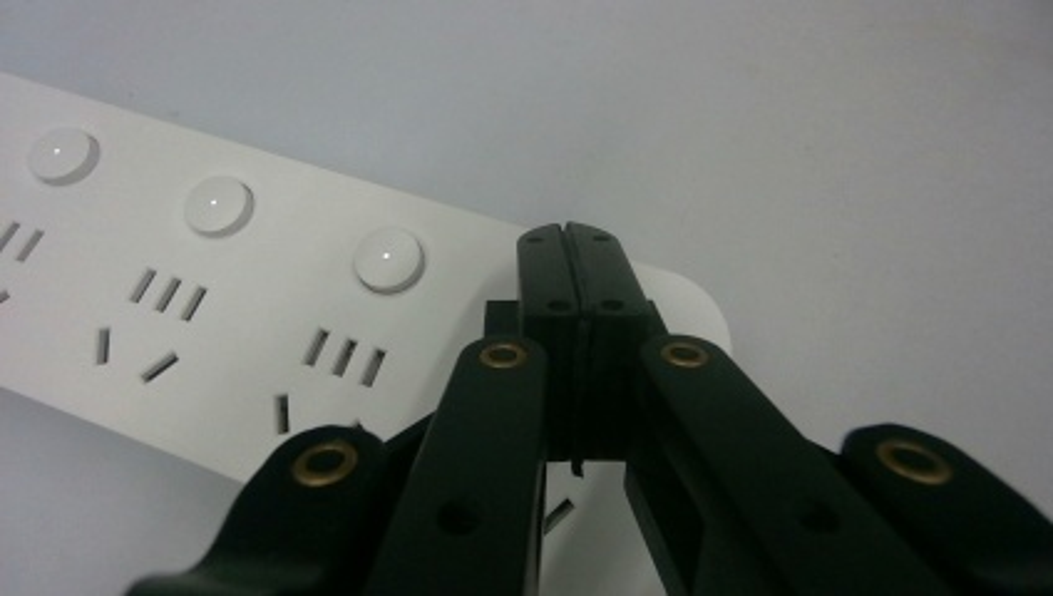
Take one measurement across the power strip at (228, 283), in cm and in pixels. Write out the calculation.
True size: about 6.8 cm
Edges: (177, 456), (267, 154)
Size in pixels = sqrt((267 - 177)^2 + (456 - 154)^2) = 315 px
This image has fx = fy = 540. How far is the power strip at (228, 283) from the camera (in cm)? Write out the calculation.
Distance = focal length * true size / size in pixels = 540 * 6.8 / 315 = 11.7 cm
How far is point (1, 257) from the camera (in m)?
0.119
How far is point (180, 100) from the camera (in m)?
0.170
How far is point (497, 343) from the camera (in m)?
0.078
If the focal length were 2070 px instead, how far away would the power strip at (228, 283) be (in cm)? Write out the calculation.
Distance = focal length * true size / size in pixels = 2070 * 6.8 / 315 = 44.7 cm
